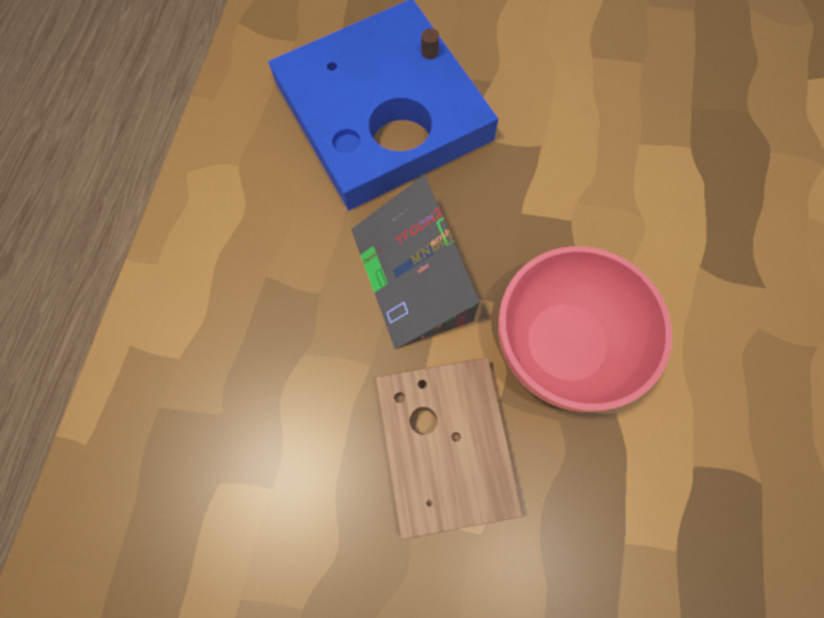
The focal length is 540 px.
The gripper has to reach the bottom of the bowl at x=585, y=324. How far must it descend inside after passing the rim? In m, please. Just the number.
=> 0.044
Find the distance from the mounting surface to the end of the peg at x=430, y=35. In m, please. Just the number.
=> 0.018
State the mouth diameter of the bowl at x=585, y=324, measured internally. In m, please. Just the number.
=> 0.104
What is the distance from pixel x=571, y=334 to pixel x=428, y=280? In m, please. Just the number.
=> 0.113
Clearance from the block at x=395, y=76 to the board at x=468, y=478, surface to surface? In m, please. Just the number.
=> 0.142
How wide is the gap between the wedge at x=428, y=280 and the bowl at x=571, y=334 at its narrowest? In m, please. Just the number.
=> 0.014
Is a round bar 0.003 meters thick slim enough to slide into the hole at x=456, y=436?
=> Yes.
